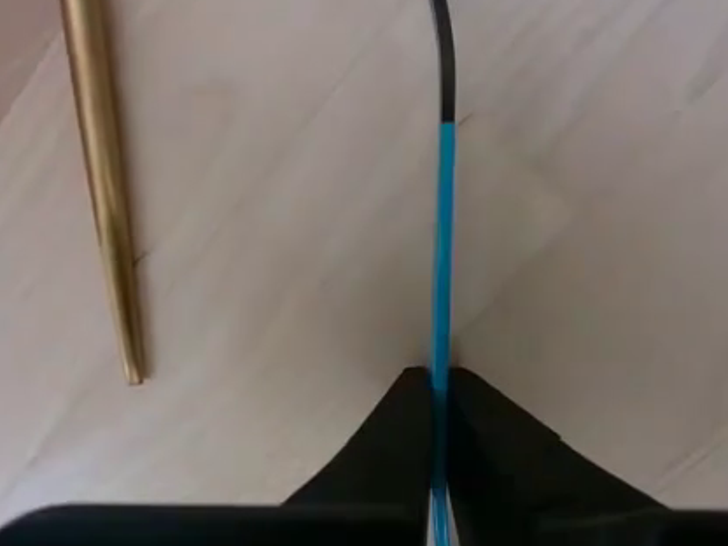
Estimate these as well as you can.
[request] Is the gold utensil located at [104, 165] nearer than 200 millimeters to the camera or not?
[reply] Yes.
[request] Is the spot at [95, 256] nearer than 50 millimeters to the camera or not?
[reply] No.
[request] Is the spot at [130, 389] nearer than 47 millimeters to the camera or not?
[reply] No.
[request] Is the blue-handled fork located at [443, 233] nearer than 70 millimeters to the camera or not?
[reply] No.
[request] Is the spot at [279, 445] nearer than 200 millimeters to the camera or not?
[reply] Yes.
